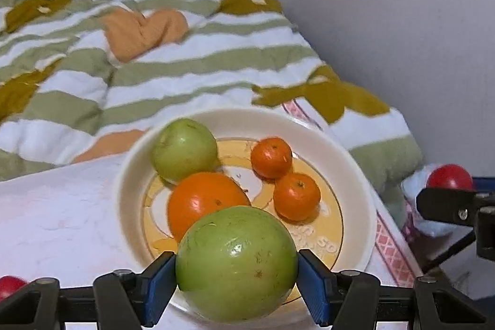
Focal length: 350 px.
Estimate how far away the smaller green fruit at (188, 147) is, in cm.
26.9
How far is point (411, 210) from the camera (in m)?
0.689
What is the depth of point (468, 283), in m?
0.671
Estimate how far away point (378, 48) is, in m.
0.803
